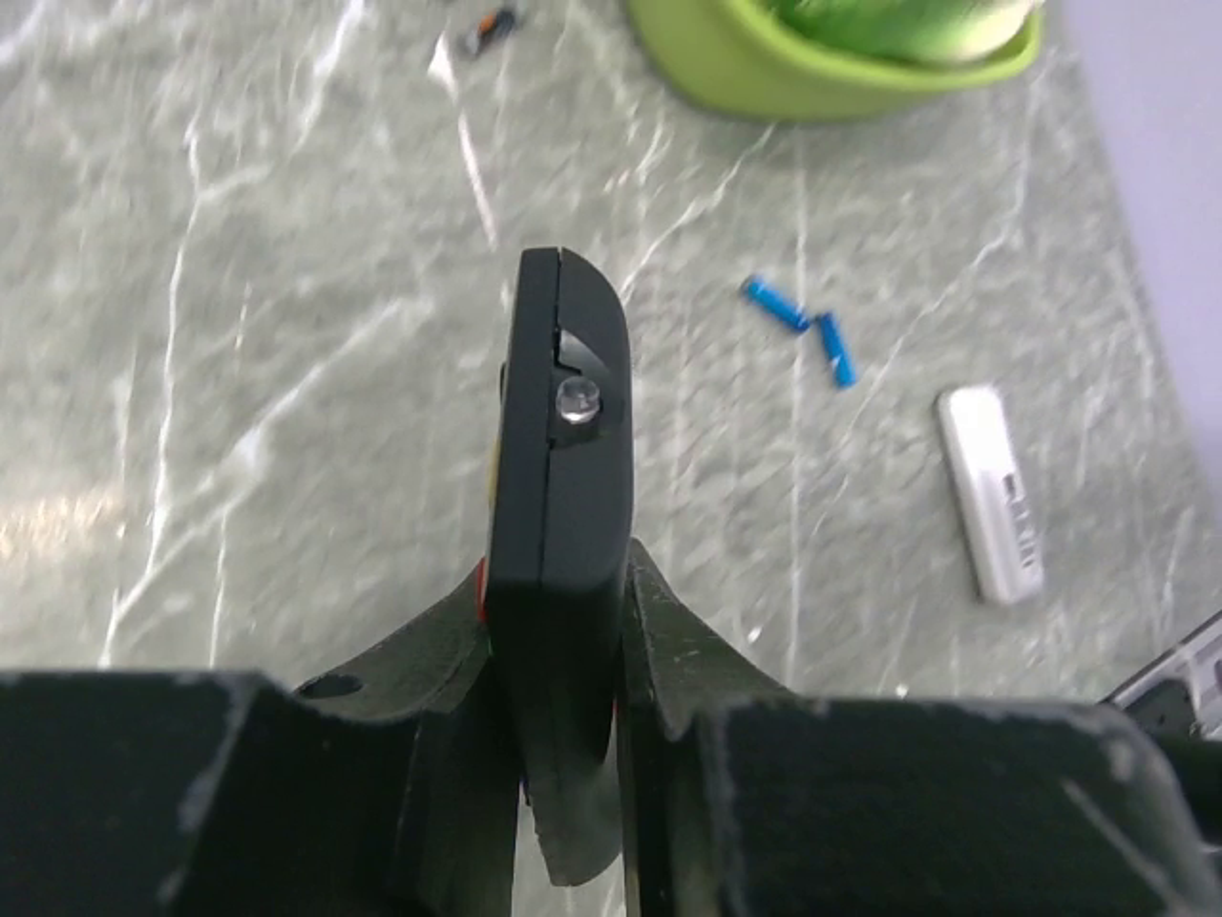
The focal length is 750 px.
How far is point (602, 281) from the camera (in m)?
0.086
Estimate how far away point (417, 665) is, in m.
0.083
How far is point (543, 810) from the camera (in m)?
0.104
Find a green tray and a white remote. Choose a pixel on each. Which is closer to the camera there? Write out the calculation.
Green tray: at (728, 56), depth ≈ 34.5 cm
White remote: at (999, 524), depth ≈ 44.0 cm
Depths: 34.5 < 44.0
Closer: green tray
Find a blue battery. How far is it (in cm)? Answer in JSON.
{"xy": [757, 291], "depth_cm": 39.0}
